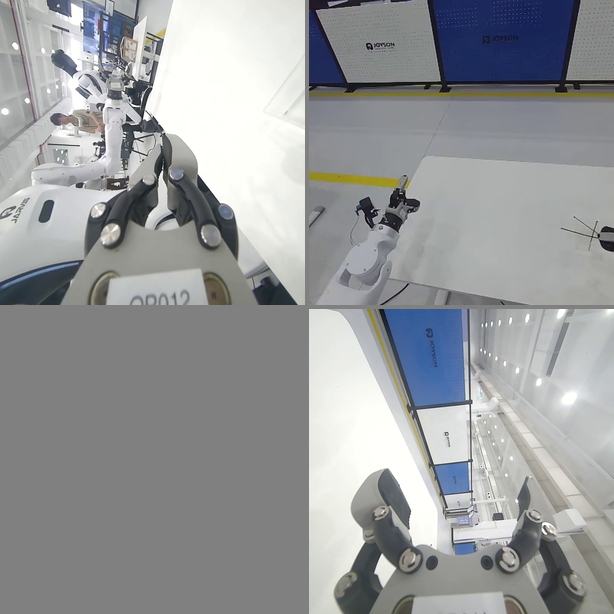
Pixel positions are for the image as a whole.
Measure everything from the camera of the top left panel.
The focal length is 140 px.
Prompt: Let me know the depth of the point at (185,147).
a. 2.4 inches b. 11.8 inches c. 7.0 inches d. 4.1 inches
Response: d

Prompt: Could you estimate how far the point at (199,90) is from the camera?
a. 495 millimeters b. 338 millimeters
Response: b

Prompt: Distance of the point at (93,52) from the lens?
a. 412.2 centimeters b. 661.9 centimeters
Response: a

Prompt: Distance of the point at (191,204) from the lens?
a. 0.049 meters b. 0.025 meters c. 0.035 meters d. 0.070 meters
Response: d

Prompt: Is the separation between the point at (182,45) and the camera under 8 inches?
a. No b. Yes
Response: a

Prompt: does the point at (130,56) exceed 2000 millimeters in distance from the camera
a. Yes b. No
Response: b

